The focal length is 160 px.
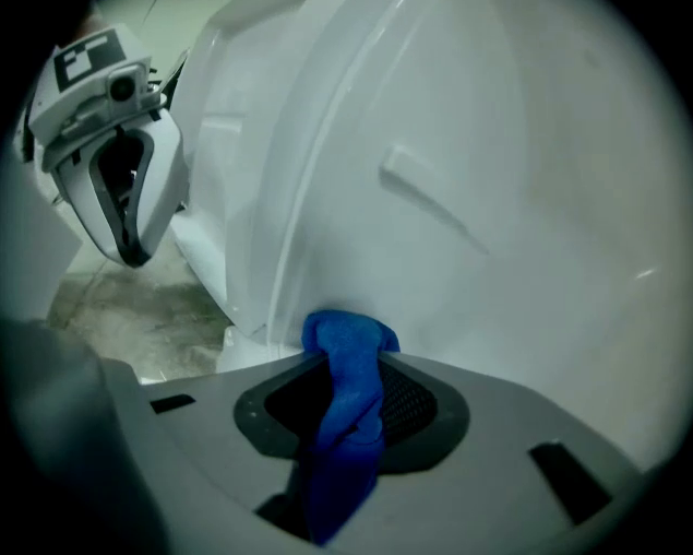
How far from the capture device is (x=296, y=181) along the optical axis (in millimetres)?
68

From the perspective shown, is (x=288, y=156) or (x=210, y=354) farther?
(x=210, y=354)

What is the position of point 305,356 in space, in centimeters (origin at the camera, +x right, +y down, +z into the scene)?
(-2.7, 5.1, 9.9)

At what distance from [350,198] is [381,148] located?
24 millimetres

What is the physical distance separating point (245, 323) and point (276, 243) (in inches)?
3.95

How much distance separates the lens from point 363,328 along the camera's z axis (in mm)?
110

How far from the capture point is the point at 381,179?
61 millimetres

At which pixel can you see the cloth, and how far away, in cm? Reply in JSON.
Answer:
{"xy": [345, 341], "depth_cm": 10.6}

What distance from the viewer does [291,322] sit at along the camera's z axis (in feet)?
0.351

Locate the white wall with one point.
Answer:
(489, 182)

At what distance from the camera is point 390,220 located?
0.076 meters

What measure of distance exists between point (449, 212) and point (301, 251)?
8.4 cm

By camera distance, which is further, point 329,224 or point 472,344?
point 472,344

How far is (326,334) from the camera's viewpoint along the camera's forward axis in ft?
0.357

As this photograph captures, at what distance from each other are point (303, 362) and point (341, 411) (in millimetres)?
37

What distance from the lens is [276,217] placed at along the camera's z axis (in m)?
0.080

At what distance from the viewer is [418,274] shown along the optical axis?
0.350ft

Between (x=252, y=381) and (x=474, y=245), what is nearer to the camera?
(x=252, y=381)

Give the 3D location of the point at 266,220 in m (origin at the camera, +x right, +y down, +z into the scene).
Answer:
(-0.044, -0.031, 0.082)
